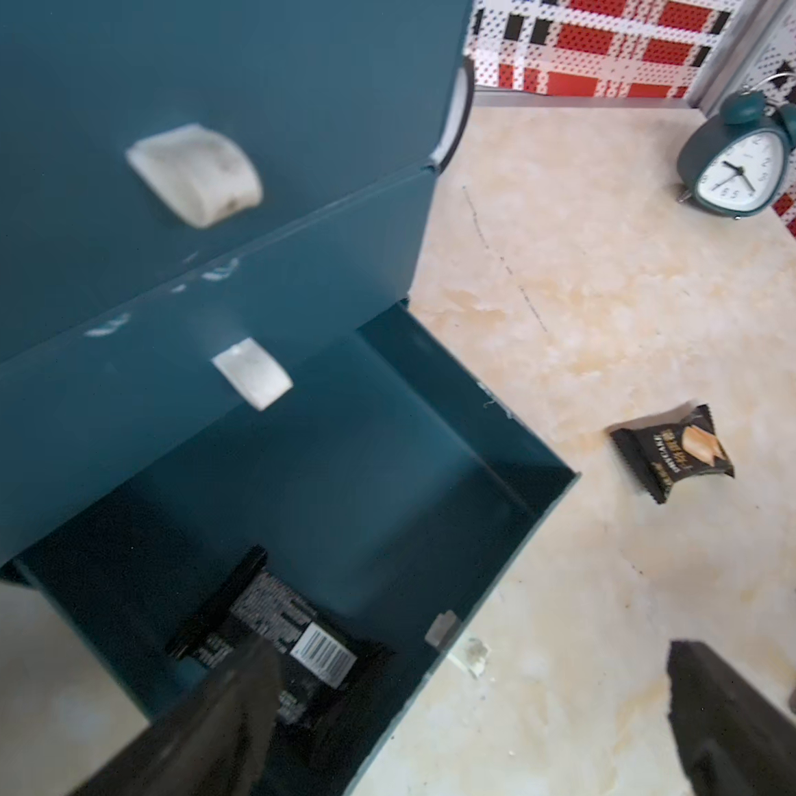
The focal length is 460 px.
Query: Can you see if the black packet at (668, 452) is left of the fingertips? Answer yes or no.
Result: no
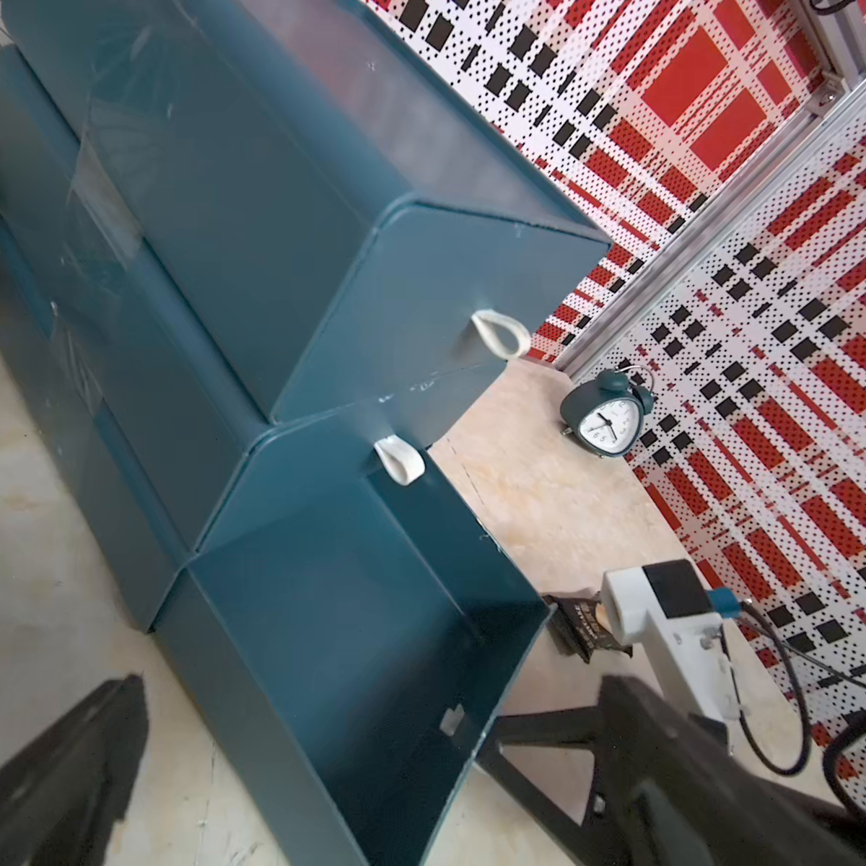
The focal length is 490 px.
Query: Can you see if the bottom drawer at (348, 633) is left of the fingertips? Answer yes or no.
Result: yes
